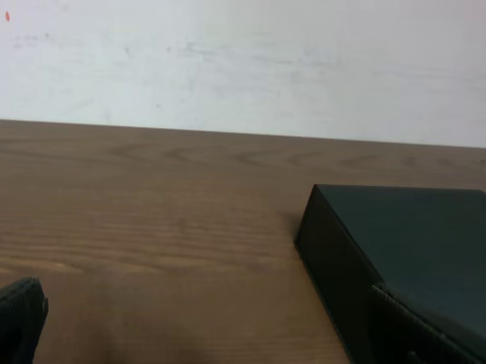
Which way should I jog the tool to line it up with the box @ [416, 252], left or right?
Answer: Right
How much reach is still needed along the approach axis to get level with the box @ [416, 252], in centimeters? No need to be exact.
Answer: 14 centimeters
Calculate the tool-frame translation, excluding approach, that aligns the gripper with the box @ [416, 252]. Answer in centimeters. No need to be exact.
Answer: Right: 17 centimeters, down: 9 centimeters
